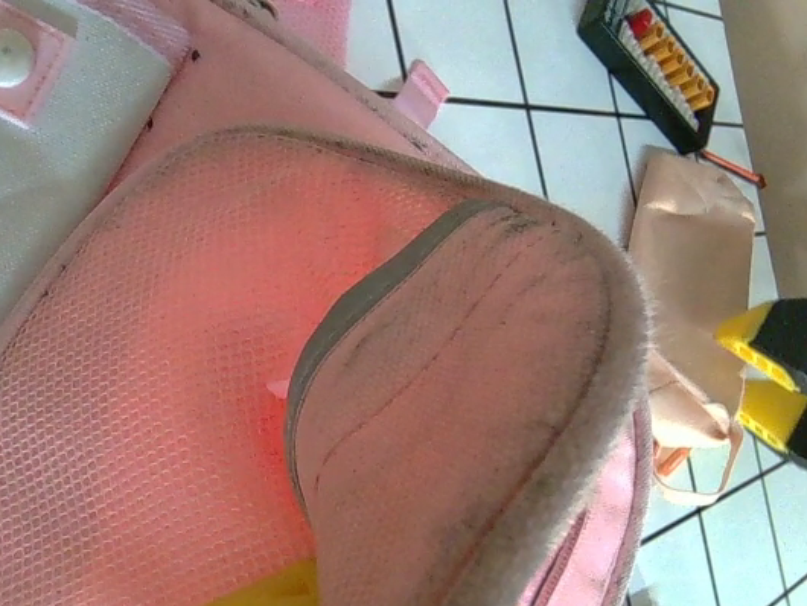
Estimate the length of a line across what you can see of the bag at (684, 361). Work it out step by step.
Actual size ≈ 25.4 cm
Edges: (677, 501), (696, 163)
Size in the image = √((696 − 677)² + (501 − 163)²) = 339 px
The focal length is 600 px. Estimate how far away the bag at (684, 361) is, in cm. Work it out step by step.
Depth = focal length × actual size / size in the image = 600 × 25.4 / 339 = 45.0 cm
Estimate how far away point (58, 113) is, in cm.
17.3
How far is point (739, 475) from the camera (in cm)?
48.3
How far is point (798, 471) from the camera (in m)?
0.534
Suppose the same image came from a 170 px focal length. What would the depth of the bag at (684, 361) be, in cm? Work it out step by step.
Depth = focal length × actual size / size in the image = 170 × 25.4 / 339 = 12.7 cm
